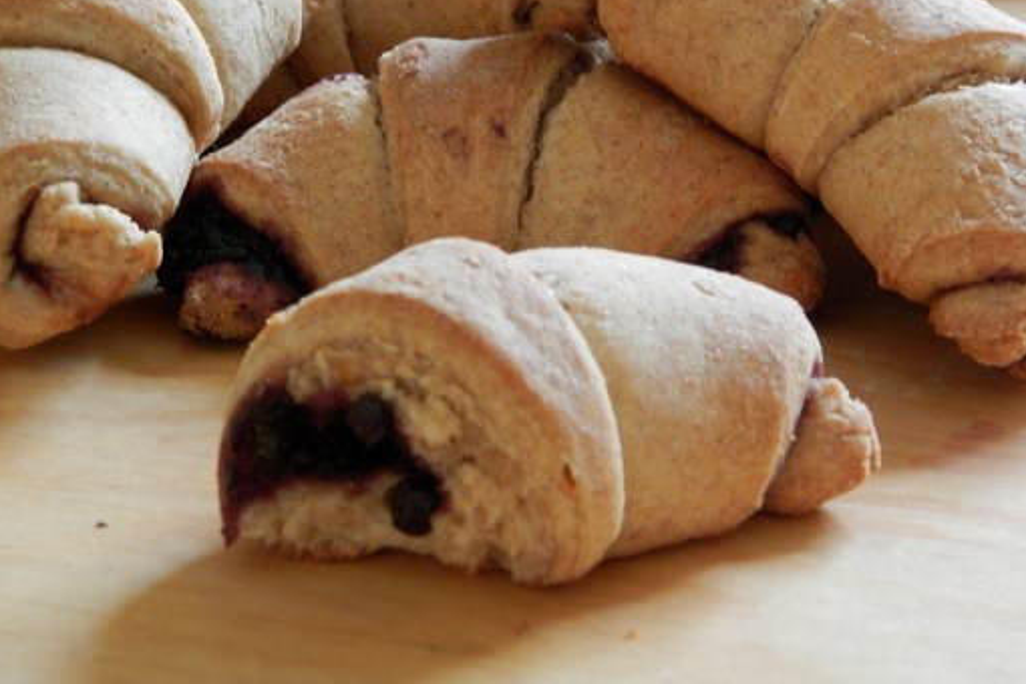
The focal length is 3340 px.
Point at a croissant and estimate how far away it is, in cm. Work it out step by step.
Pixel: (473, 178)
Edges: (190, 196), (787, 178)
Size in the image = sqrt((787 - 190)^2 + (196 - 178)^2) = 597 px
True size ≈ 9.3 cm
Distance = focal length * true size / size in the image = 3340 * 9.3 / 597 = 52.0 cm
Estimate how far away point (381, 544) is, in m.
0.449
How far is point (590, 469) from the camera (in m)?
0.430
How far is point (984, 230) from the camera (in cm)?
48.9
